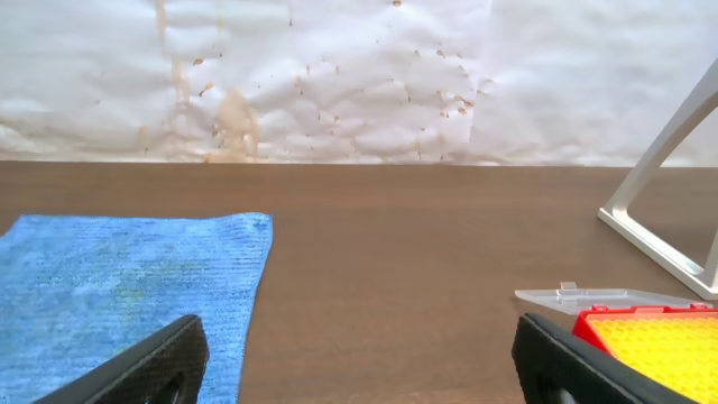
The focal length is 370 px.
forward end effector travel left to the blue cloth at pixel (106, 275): 20 centimeters
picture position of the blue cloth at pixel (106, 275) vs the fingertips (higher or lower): higher
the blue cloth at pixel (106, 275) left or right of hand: left
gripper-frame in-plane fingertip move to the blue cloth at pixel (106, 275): 25 centimeters to the left and 15 centimeters down
